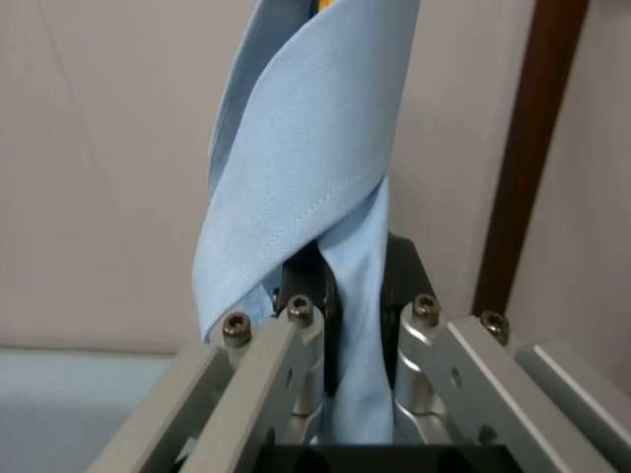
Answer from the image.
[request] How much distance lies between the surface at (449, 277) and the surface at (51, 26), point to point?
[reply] It comes to 72.9 cm.
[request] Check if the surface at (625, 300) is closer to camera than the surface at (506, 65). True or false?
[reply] False.
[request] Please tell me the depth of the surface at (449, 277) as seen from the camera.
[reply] The surface at (449, 277) sits about 58.8 cm away.
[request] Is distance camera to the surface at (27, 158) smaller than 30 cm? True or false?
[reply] False.
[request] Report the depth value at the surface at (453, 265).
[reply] The camera is 57.8 cm from the surface at (453, 265).
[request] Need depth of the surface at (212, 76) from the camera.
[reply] 49.8 cm or so.
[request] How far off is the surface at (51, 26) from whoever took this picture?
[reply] 49.1 cm from the camera.
